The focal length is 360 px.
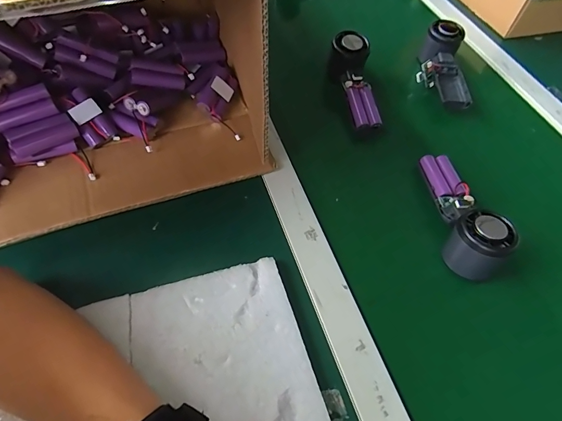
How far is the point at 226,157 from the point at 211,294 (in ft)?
0.575

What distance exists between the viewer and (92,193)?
394 mm

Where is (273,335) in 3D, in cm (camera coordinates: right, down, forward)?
(-0.7, 11.2, 32.2)

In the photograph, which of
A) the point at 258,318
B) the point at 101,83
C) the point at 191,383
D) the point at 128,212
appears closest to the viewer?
the point at 191,383

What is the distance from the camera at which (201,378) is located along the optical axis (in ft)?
0.979

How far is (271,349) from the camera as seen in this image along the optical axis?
1.035 feet

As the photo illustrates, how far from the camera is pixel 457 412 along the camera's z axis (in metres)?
0.509

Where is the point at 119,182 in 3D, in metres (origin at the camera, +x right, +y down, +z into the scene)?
(-0.181, -0.031, 0.405)

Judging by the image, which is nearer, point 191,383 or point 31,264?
point 191,383

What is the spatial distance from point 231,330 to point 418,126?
44.4 cm

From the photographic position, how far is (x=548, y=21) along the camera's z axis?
645 mm

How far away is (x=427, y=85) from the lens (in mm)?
555

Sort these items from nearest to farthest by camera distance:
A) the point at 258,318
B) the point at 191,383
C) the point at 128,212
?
the point at 191,383 → the point at 258,318 → the point at 128,212

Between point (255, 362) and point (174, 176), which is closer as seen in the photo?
point (255, 362)

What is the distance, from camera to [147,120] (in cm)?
44.0

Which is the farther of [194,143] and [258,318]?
[194,143]

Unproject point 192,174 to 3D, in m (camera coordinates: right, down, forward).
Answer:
(-0.104, -0.042, 0.421)

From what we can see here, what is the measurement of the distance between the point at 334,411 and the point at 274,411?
0.051 meters

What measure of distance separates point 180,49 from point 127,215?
24.8cm

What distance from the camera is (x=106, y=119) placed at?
1.413 ft

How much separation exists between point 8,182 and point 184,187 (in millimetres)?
191

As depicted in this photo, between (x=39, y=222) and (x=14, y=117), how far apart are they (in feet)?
0.407

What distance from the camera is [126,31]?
43.8cm
